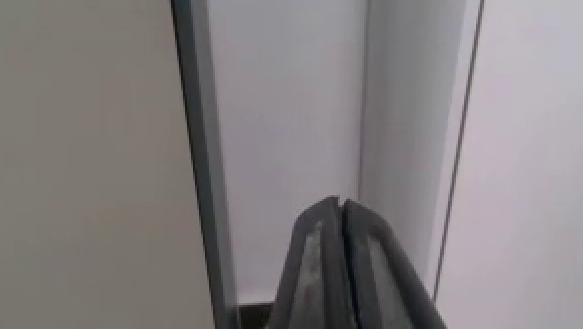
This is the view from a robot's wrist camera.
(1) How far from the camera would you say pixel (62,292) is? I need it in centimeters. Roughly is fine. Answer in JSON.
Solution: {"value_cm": 49}
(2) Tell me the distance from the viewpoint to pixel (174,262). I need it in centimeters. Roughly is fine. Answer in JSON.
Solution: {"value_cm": 49}
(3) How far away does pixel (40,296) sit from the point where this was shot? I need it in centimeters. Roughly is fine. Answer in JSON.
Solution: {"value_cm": 49}
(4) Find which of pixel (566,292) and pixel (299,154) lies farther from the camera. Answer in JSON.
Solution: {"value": "pixel (299,154)"}
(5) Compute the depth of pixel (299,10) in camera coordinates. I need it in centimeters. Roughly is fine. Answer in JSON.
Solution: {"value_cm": 69}
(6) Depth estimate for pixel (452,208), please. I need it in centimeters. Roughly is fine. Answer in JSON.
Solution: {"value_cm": 51}
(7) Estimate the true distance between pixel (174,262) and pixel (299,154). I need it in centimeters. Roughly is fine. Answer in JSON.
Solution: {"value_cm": 31}
